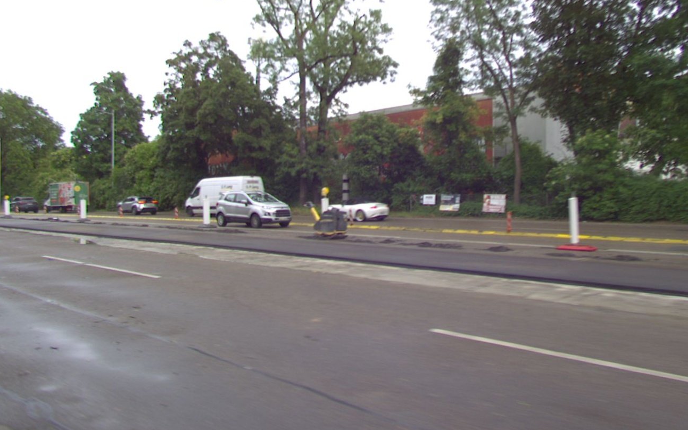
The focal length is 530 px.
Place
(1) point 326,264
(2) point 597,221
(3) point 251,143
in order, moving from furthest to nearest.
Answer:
(3) point 251,143 → (2) point 597,221 → (1) point 326,264

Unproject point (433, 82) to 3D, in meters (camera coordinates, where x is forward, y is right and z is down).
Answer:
(28.60, 4.92, -7.07)

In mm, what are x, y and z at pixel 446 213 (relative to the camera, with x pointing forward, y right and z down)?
(27616, 5371, -95)

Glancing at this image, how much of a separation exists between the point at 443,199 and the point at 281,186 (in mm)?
12781

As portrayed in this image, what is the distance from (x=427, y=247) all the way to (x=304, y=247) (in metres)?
3.43

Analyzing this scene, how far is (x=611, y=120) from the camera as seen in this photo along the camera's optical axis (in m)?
23.2

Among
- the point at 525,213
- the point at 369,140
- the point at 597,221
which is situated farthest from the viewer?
the point at 369,140

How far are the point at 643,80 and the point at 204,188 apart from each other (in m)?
26.4

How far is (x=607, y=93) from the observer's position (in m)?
26.7

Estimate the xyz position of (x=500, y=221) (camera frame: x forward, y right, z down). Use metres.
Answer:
(24.00, 7.14, 0.29)

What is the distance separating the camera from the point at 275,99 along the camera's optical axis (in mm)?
36661

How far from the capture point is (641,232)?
687 inches

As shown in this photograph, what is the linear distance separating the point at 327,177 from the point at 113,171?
24.4 meters

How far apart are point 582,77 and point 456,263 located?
53.8 feet

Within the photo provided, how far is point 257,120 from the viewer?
35.8 metres

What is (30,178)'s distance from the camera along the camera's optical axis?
7783 centimetres

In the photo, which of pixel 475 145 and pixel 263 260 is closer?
pixel 263 260

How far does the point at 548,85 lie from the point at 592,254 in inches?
625

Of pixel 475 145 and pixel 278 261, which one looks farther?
pixel 475 145

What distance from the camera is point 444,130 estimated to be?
28380 millimetres

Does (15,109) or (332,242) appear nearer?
(332,242)

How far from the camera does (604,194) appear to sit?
21.7 meters

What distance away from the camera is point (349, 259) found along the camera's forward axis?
39.5 feet
